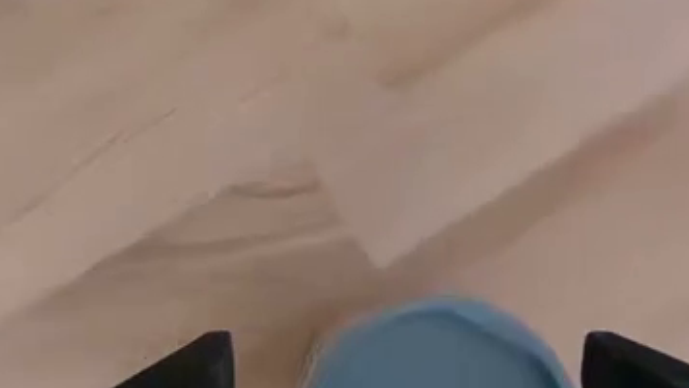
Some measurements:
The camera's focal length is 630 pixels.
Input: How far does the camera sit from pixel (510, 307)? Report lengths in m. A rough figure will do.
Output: I'd estimate 0.20 meters.
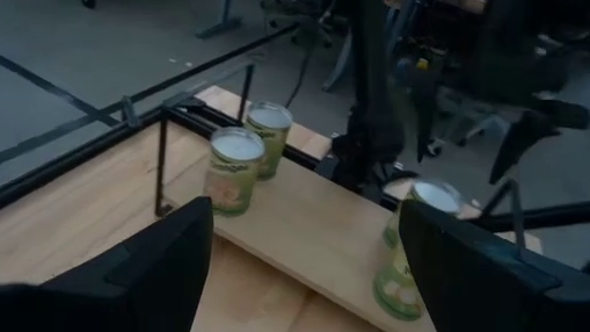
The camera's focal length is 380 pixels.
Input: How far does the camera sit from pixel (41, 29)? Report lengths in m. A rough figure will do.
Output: I'd estimate 2.74 meters.
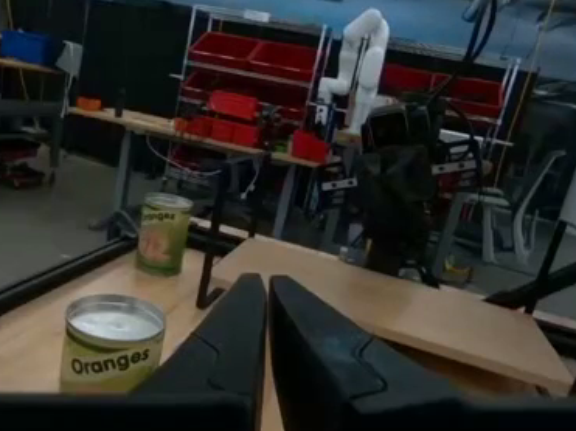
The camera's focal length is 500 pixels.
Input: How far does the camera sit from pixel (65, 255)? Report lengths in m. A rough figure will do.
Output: I'd estimate 2.94 meters.
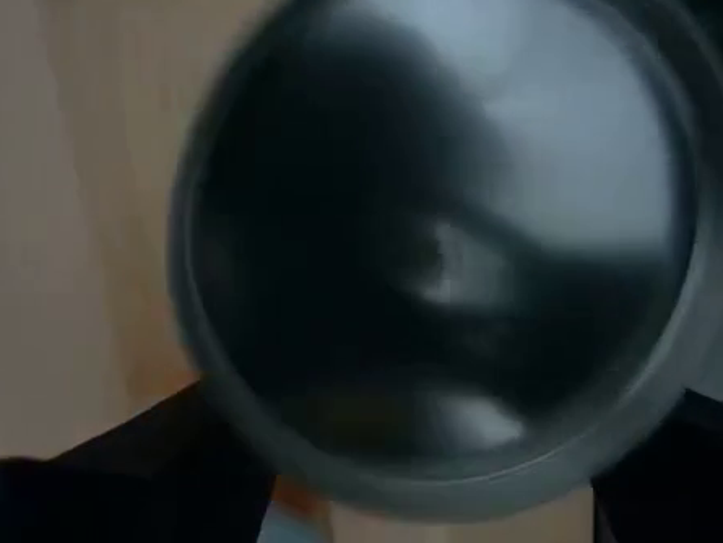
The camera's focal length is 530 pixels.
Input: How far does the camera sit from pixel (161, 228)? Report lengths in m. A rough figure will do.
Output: I'd estimate 0.16 meters.
